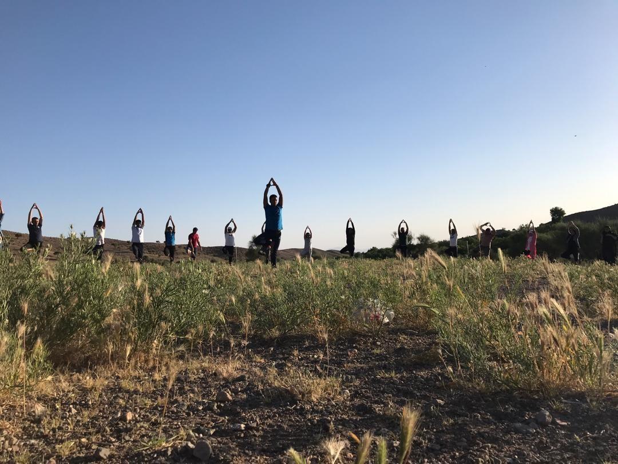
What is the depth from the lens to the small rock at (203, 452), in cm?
193.2
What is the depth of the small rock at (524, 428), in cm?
216.8
